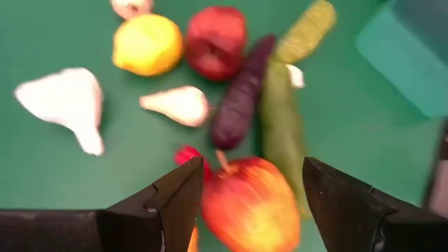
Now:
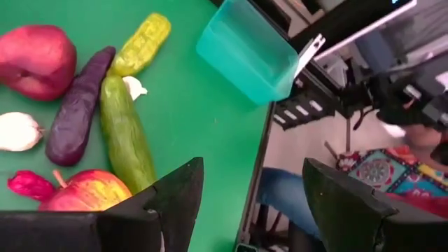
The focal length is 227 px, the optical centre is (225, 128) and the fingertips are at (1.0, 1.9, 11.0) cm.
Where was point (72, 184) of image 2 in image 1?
[241, 169]
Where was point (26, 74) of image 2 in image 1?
[212, 49]
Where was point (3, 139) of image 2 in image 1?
[178, 111]
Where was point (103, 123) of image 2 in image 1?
[264, 110]
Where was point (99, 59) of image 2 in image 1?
[265, 44]
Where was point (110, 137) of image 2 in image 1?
[271, 126]
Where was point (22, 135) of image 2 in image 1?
[195, 110]
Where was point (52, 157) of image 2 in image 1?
[216, 137]
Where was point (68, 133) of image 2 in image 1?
[235, 115]
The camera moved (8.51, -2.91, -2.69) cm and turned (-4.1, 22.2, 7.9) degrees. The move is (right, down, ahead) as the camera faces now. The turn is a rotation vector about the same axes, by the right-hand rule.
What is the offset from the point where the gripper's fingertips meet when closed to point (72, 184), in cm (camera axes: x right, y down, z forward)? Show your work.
Match in image 1: (241, 169)
Lens distortion: small
With the camera's turn undone = (241, 169) rotated by (4.1, -22.2, -7.9) degrees = (156, 157)
Shift in x = 156 - 72 = 84 px
Pixels from centre = 156 - 225 = -69 px
Depth = (focal length × move right - pixels from centre × move ahead) / shift = (227 × 8.51 - (-69) × (-2.69)) / 84 = (1931.77 - 185.61) / 84 = 1746.16 / 84 = 20.8 cm
Right of the camera ≈ -14.3 cm
Down from the camera ≈ 5.2 cm
From the fingertips = (right, down, depth) - fingertips = (-14.3, 5.2, 20.8) - (1.0, 1.9, 11.0) = (-15.3, 3.3, 9.8) cm
Would closing now pinch that exact spot? no
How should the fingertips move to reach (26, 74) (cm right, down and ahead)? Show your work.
Match in image 1: (212, 49)
Lens distortion: small
With the camera's turn undone = (212, 49) rotated by (4.1, -22.2, -7.9) degrees = (101, 29)
Shift in x = 101 - 26 = 75 px
Pixels from centre = 101 - 225 = -124 px
Depth = (focal length × move right - pixels from centre × move ahead) / shift = (227 × 8.51 - (-124) × (-2.69)) / 75 = (1931.77 - 333.56) / 75 = 1598.21 / 75 = 21.3 cm
Right of the camera ≈ -19.0 cm
Down from the camera ≈ -5.1 cm
From the fingertips = (right, down, depth) - fingertips = (-19.0, -5.1, 21.3) - (1.0, 1.9, 11.0) = (-20.0, -7.0, 10.3) cm
Would closing now pinch that exact spot? no
